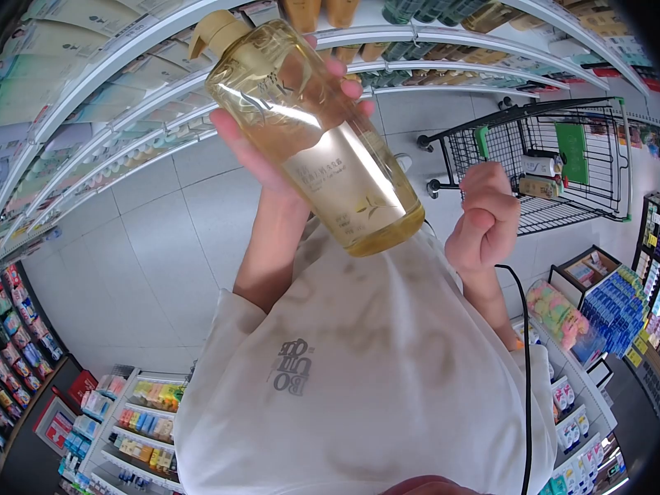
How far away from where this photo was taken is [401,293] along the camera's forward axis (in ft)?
0.837

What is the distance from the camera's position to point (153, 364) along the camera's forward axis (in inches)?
80.34

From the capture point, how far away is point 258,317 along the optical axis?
10.88 inches

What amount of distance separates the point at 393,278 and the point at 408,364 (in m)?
0.103

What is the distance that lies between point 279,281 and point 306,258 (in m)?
0.071

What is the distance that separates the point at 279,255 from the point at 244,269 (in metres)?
0.053

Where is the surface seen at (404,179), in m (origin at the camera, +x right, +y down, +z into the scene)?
(0.066, -0.060, 0.209)

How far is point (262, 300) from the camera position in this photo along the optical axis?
0.314 m

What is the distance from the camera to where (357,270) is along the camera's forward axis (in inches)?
11.89

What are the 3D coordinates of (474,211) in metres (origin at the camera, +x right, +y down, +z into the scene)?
(0.107, -0.027, 0.165)

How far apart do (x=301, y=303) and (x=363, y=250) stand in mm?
100

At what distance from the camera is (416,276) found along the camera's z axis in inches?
11.34

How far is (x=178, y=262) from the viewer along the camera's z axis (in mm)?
1504

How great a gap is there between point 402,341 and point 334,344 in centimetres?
6.1

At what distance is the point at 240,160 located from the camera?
0.200m

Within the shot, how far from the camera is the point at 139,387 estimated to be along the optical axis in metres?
1.956

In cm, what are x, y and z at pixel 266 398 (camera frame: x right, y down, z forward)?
(-5.2, 12.7, 18.1)
